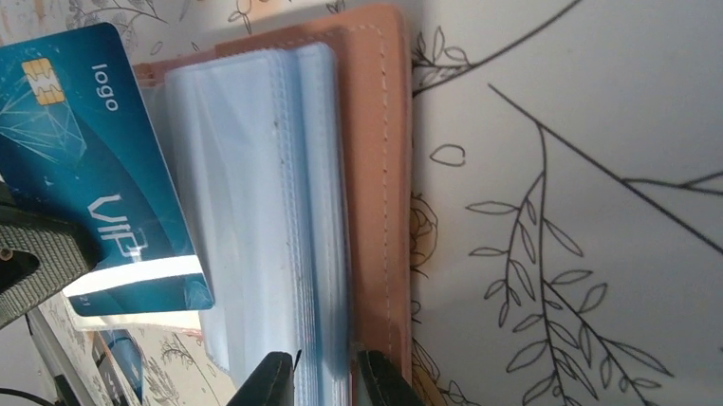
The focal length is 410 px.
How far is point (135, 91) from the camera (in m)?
0.105
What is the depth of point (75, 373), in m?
0.464
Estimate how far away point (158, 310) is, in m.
0.136
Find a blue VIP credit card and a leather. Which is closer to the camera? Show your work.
Blue VIP credit card: pixel (81, 177), depth ~ 11.7 cm
Leather: pixel (380, 167), depth ~ 7.8 cm
Comparison: 7.8 < 11.7
Answer: leather
